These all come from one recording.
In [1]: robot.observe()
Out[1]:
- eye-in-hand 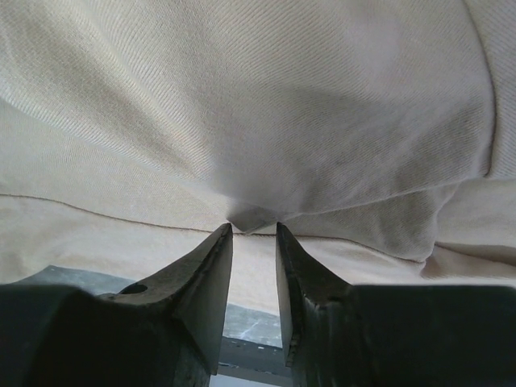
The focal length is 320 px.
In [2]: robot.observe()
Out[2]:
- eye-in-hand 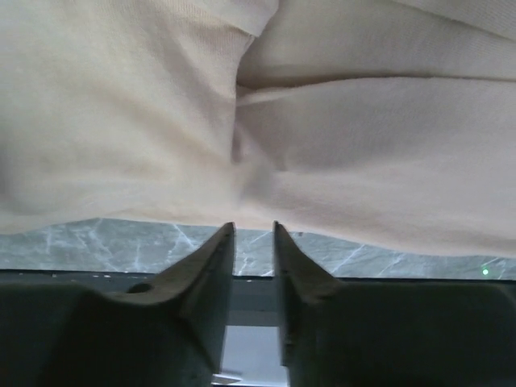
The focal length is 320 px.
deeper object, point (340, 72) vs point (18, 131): point (18, 131)
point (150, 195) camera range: 7.5 in
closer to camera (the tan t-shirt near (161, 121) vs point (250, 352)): the tan t-shirt near (161, 121)
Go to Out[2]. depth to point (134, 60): 5.0 in
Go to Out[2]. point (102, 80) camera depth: 5.3 in
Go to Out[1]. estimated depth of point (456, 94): 3.2 in
